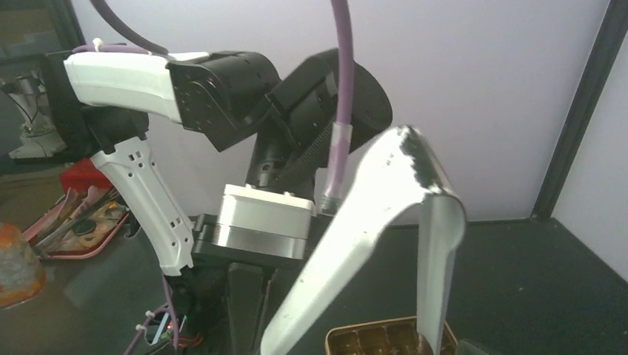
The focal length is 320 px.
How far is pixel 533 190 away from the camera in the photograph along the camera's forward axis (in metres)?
0.786

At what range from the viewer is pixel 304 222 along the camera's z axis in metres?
0.147

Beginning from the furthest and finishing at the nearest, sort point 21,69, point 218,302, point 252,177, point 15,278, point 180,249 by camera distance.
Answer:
1. point 21,69
2. point 15,278
3. point 218,302
4. point 180,249
5. point 252,177

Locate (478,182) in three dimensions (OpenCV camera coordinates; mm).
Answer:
(408, 9, 773)

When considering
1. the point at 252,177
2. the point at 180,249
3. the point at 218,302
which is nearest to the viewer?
the point at 252,177

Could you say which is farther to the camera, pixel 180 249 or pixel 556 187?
pixel 556 187

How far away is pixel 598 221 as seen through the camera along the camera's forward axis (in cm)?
65.5

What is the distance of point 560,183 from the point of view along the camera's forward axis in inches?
29.30

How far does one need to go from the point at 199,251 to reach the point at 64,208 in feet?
2.636

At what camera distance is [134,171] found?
1.346 feet

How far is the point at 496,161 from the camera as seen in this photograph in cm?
74.6

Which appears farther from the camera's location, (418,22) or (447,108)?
(447,108)

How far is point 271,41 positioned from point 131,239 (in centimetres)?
54.7

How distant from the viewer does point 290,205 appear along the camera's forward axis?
14.6 cm

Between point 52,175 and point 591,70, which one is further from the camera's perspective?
point 52,175

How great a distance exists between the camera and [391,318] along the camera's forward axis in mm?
544

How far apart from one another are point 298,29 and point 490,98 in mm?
424

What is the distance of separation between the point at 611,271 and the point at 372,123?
709 mm

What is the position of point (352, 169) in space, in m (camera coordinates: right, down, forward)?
(0.098, -0.020, 0.752)

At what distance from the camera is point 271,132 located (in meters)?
0.256

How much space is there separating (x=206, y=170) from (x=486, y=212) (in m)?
0.708

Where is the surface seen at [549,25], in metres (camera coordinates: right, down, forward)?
(0.455, -0.292, 0.604)

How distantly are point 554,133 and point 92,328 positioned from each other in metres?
1.002
